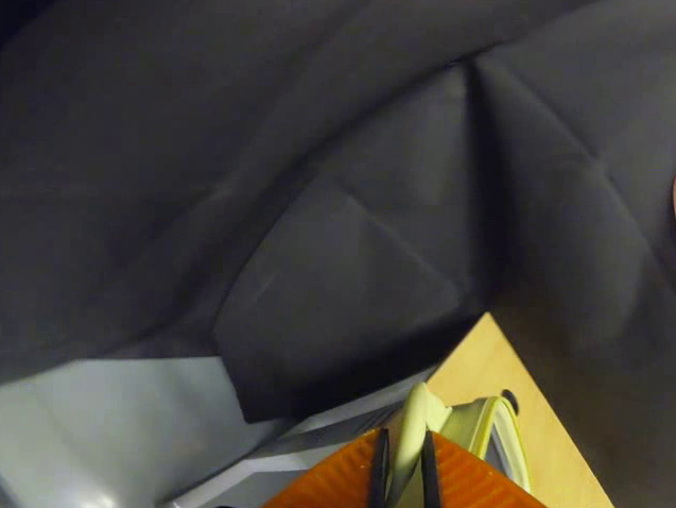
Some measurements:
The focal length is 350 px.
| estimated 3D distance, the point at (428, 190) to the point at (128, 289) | 567 millimeters |
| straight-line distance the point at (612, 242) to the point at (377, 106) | 447 millimeters |
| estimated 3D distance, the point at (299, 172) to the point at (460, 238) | 314 millimeters |
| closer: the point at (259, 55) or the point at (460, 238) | The point at (259, 55) |
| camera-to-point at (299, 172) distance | 534 millimeters |
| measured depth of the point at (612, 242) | 418 millimeters |
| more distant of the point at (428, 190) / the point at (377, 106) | The point at (428, 190) |
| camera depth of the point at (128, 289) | 524 millimeters |
